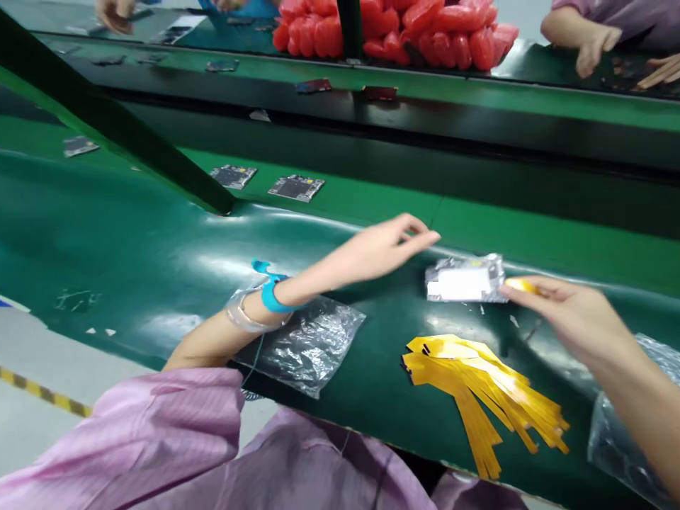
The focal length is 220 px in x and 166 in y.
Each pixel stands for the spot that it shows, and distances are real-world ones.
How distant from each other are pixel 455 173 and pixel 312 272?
14.63 inches

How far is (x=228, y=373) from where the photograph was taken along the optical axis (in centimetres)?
24.9

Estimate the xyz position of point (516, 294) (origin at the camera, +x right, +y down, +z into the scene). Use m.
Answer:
(0.189, 0.057, 0.208)

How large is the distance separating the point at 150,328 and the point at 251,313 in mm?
243

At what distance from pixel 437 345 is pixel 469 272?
0.139 meters

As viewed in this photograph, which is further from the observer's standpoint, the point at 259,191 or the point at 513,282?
the point at 259,191

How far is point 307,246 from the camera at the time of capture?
1.252 feet

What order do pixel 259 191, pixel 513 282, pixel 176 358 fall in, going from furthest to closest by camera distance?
pixel 259 191 > pixel 176 358 > pixel 513 282

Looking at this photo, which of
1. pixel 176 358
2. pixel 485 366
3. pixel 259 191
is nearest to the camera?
pixel 485 366

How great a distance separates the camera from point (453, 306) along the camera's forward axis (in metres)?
0.294

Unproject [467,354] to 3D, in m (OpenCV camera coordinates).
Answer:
(0.167, 0.173, 0.266)

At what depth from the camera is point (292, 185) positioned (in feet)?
1.490

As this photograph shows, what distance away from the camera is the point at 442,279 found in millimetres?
269

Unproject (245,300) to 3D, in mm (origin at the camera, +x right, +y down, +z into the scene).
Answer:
(-101, 66, 267)

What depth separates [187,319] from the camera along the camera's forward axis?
38.4 centimetres

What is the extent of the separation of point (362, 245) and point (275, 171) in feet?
1.228

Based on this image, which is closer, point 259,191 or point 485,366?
point 485,366

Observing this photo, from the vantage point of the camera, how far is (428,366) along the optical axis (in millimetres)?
272

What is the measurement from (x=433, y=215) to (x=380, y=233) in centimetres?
18.6

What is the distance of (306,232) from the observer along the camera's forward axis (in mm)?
391

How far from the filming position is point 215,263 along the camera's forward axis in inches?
16.14

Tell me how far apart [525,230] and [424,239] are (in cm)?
24.6

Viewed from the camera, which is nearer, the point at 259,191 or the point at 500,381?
the point at 500,381
